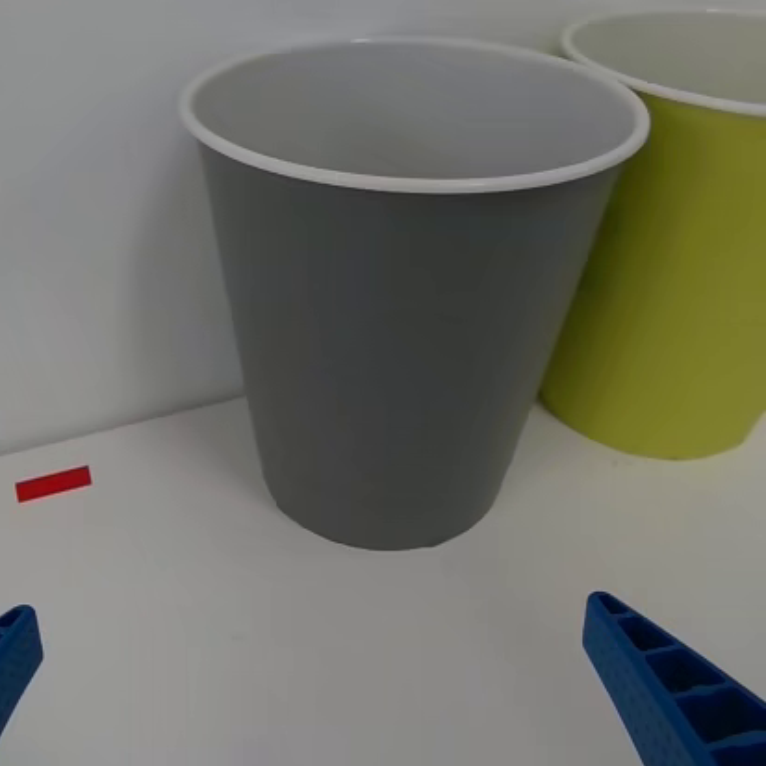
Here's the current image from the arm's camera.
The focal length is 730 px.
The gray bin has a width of 17.0 centimetres.
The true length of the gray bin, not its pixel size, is 25.9 centimetres.
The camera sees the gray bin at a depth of 28.3 centimetres.
